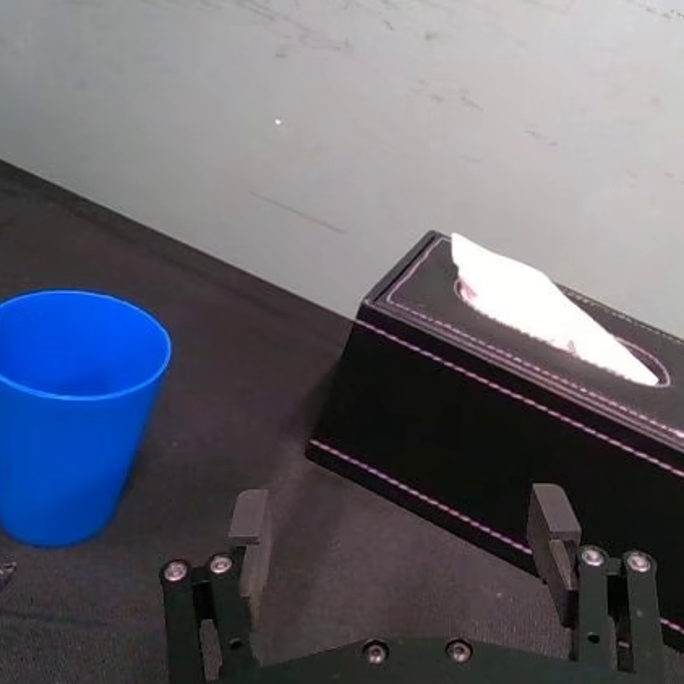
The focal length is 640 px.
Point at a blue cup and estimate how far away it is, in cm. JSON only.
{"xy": [70, 414], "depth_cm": 19.8}
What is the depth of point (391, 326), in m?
0.280
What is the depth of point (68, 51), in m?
0.752
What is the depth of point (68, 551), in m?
0.241
